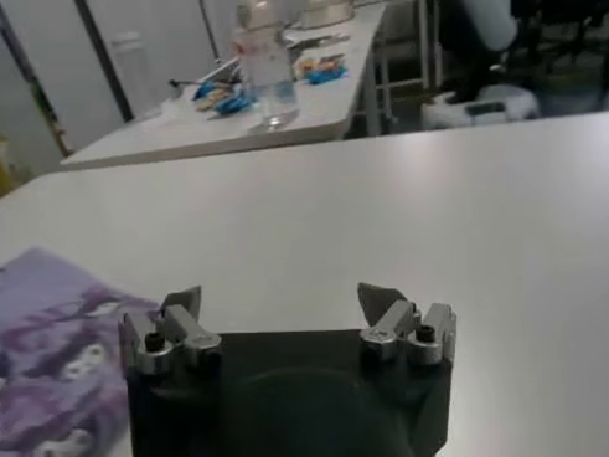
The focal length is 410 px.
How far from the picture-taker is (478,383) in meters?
0.231

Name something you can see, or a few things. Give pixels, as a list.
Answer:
- shirt [1, 348]

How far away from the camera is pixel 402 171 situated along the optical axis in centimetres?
46.6

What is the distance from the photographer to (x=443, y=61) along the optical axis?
3493 mm

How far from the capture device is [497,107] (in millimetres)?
2080

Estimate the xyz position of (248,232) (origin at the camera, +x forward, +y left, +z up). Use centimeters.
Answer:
(42.3, 5.8, -0.4)

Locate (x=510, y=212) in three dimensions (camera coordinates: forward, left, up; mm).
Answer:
(361, -178, 13)

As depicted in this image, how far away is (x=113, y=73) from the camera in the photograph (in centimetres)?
202.2

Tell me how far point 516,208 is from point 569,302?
119 mm

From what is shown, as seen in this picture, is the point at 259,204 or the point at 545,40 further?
the point at 545,40

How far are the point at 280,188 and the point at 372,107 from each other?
4.684 ft

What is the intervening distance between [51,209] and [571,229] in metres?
0.644

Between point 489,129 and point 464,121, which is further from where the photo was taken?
point 464,121

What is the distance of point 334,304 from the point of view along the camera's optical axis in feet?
1.007

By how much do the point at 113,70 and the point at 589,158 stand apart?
7.073 feet

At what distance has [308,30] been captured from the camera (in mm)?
2091

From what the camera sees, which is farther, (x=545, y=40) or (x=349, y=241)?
(x=545, y=40)

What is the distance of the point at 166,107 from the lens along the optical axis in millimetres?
1102
